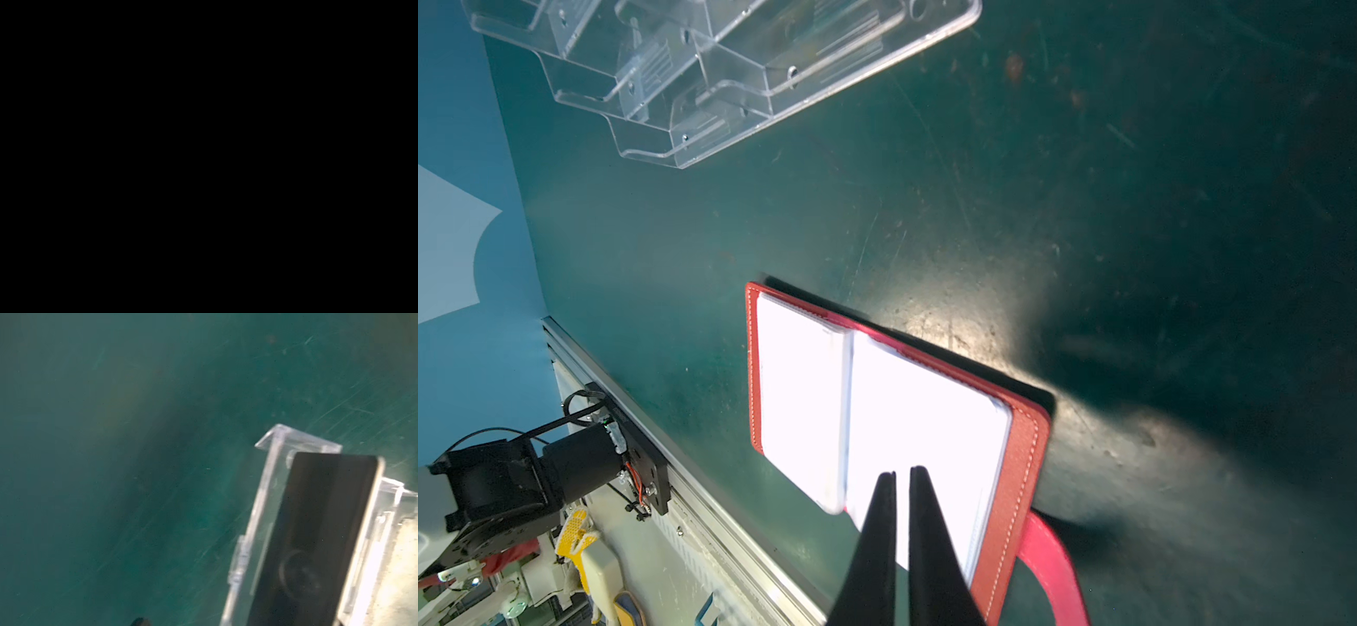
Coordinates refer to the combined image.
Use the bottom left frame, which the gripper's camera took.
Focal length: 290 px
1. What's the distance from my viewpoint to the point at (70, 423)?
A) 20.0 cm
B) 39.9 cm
A
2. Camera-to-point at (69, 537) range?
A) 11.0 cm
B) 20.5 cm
B
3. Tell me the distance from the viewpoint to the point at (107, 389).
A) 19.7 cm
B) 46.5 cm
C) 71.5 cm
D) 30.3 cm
A
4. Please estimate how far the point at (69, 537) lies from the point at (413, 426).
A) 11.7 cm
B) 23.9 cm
B
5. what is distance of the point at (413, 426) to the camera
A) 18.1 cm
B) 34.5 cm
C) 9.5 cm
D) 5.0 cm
A
